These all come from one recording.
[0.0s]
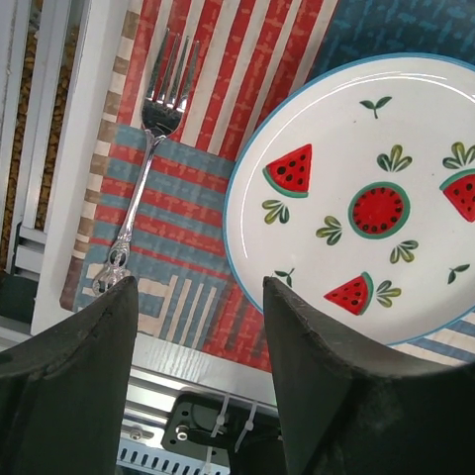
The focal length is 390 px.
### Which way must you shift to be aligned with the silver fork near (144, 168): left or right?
Left

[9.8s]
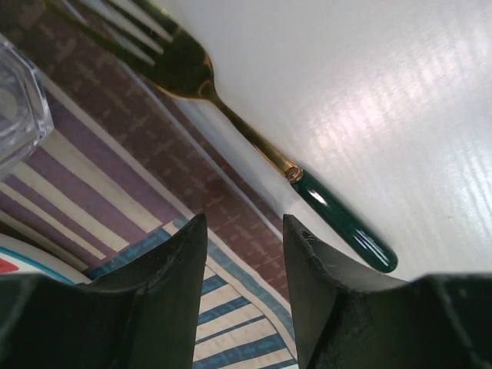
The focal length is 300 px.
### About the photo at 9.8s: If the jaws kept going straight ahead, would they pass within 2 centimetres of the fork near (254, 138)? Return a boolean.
False

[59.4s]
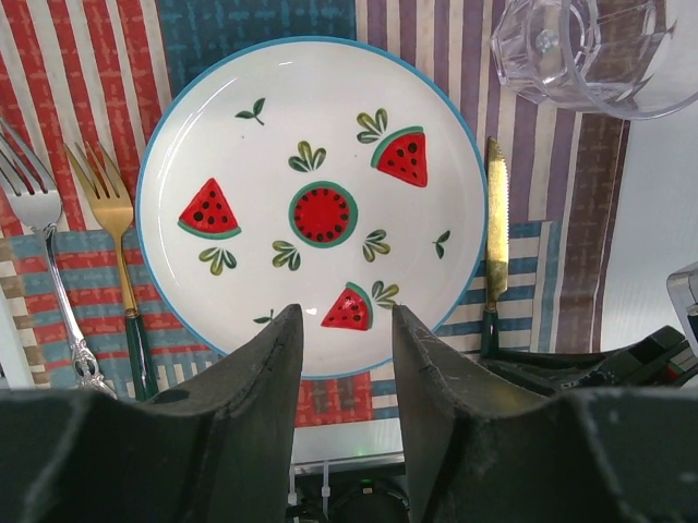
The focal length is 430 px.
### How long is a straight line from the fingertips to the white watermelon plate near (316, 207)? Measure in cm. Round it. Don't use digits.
Twelve centimetres

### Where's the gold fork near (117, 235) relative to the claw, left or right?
Left

